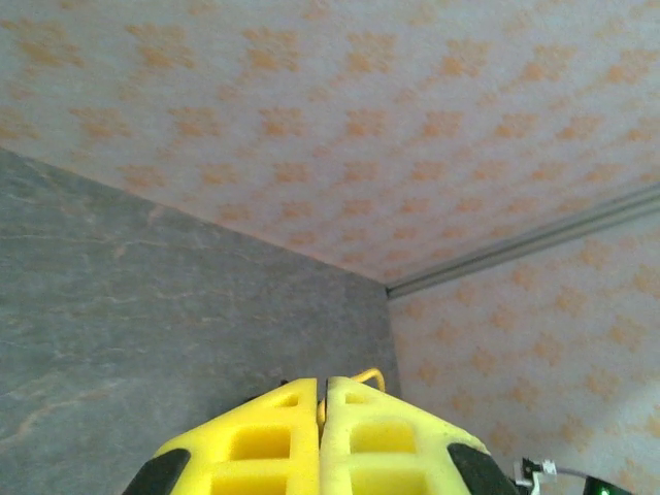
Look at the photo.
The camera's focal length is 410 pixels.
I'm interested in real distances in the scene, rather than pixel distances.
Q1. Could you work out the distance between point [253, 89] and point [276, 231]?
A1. 0.302 m

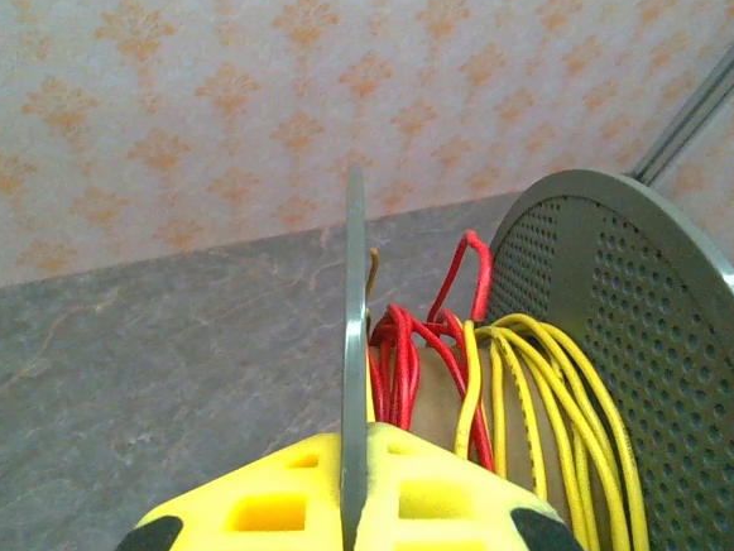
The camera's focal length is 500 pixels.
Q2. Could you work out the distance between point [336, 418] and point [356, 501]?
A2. 0.480 m

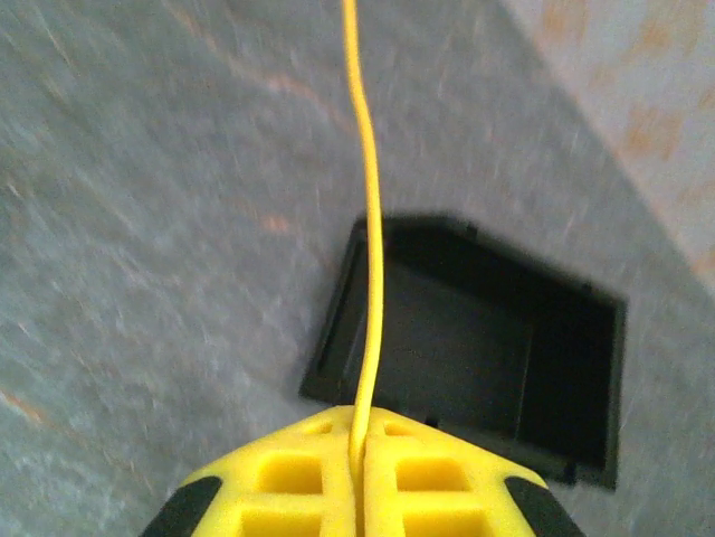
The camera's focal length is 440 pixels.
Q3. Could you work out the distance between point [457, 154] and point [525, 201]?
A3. 0.075 m

